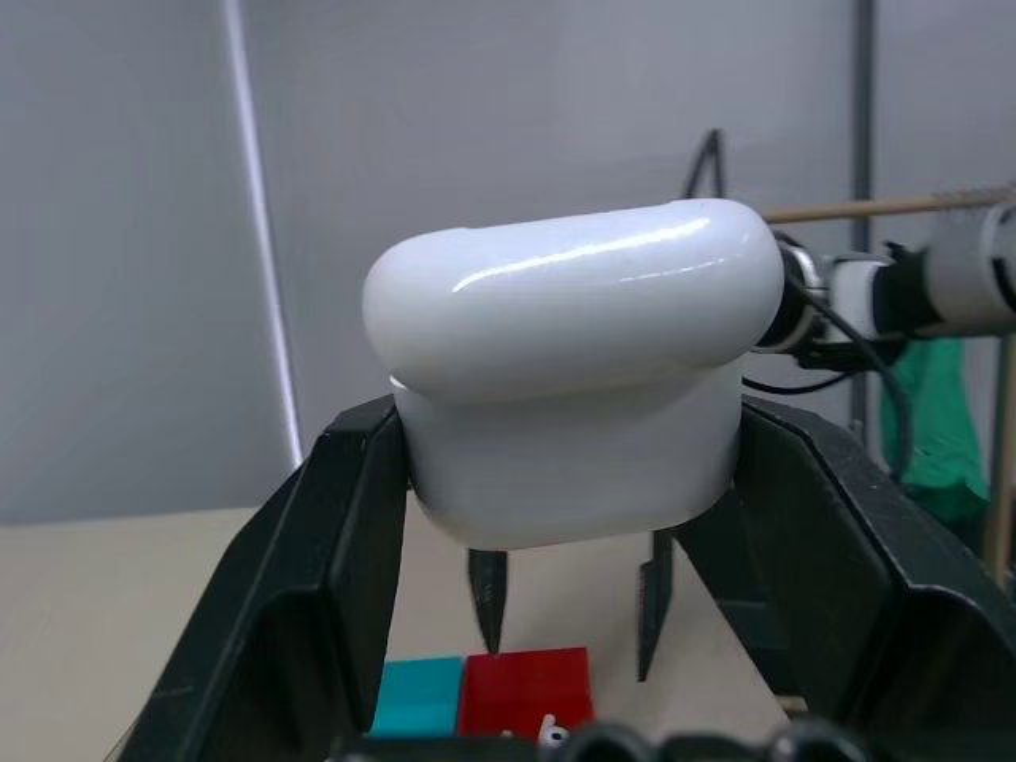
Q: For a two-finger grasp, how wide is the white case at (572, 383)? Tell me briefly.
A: roughly 4.8 centimeters
